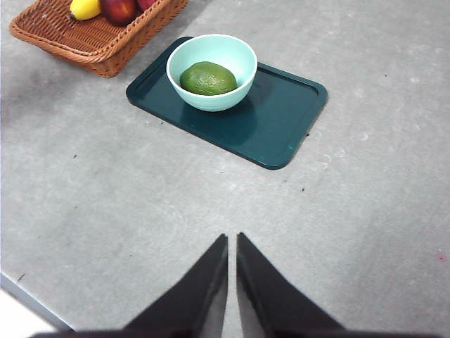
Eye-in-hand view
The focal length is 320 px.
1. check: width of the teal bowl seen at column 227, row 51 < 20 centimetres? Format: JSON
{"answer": true}
